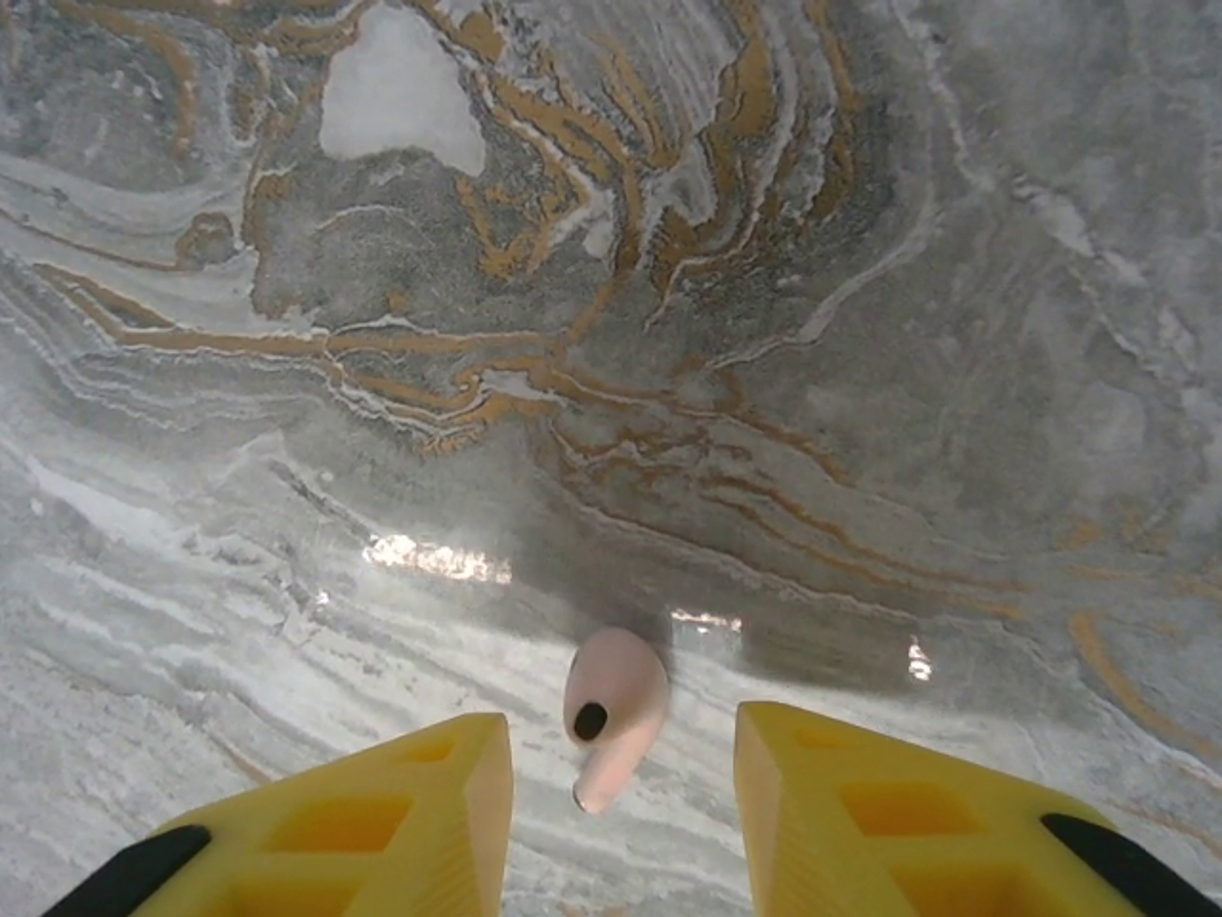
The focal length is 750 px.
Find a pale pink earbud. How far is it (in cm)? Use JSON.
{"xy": [617, 692], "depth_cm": 9.7}
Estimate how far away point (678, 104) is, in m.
0.084
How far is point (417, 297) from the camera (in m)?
0.097
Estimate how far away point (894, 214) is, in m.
0.083
